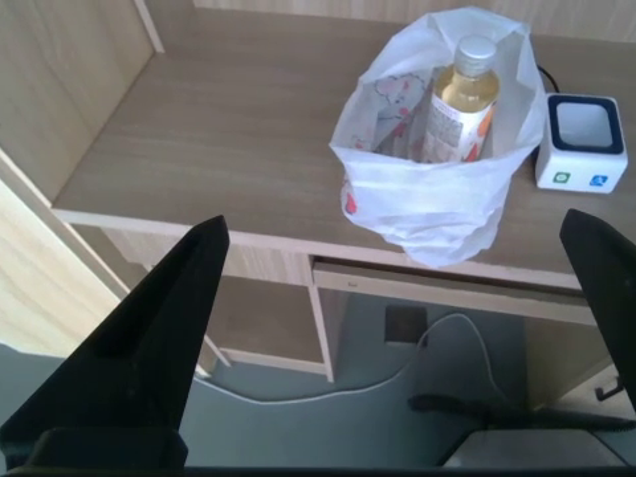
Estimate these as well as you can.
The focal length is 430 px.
greater camera distance (point (612, 88), point (31, 341)): Point (31, 341).
distance from point (31, 341) to point (351, 433): 79.1 cm.
point (351, 433) distance from viewpoint: 105.5 cm.
nearer to lens (point (616, 24) / point (351, 380)): Point (616, 24).
estimated depth of point (345, 404): 109.3 cm.
point (460, 386) distance from viewpoint: 109.0 cm.
point (616, 24) to point (351, 380) dist: 92.9 cm.
